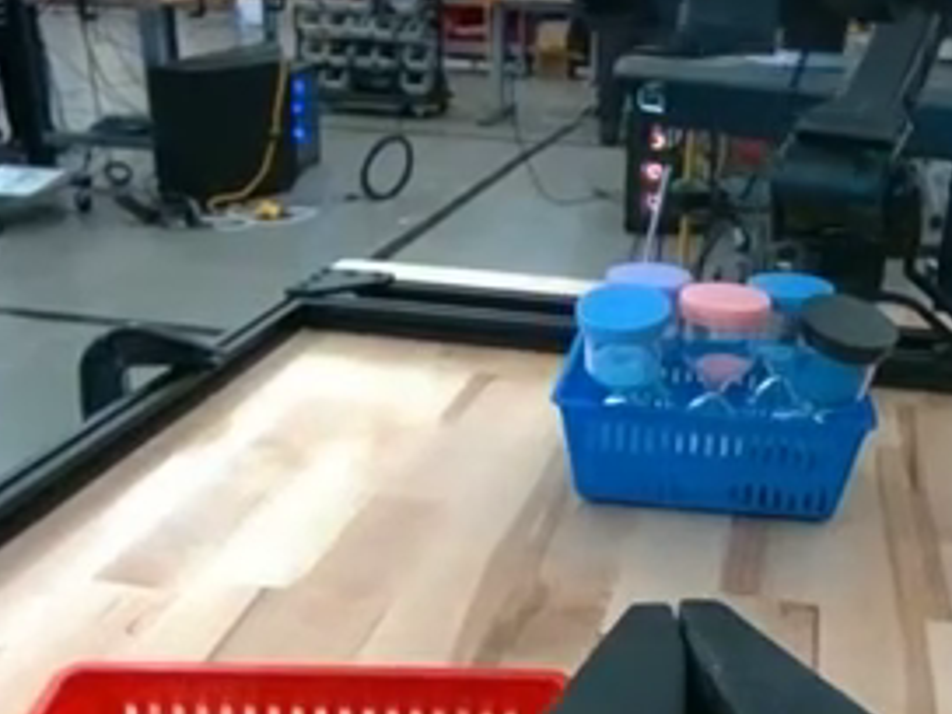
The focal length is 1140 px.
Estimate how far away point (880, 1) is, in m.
0.46
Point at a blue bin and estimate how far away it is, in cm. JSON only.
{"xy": [659, 456], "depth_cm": 54.3}
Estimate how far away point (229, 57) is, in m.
4.23
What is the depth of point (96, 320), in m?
3.23
